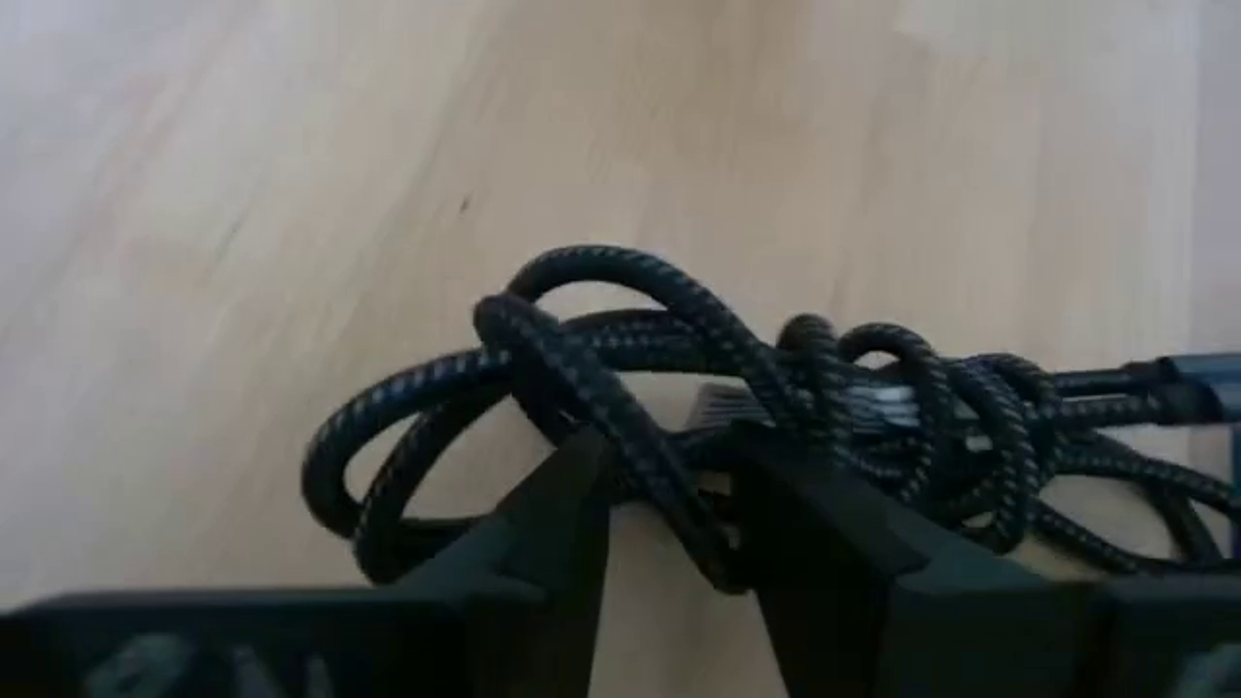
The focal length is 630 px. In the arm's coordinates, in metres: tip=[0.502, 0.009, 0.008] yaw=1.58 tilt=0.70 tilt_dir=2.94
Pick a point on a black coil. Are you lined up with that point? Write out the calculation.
Black coil: pixel (549, 361)
Going straight down, the gripper lands at: (678, 451)
Error right in the picture ≈ -0.024 m
Error up in the picture ≈ 0.007 m
Picture right, in the arm's axes = (cos(yaw), sin(yaw)) = (cos(1.58), sin(1.58)) = (-0.009, 1.000)
Picture up, in the arm's axes = (-sin(yaw), cos(yaw)) = (-1.000, -0.009)
Move = error right × picture right + error up × picture up = -0.024 × (-0.009, 1.000) + 0.007 × (-1.000, -0.009) = (-0.007, -0.024) m
Goal = tip + move = (0.502, 0.009) + (-0.007, -0.024) = (0.495, -0.015) m
Length of the move = √((-0.007)² + (-0.024)²) = 0.025 m
Lined up (within 0.02 m)? 0.025 ≥ 0.02, so no
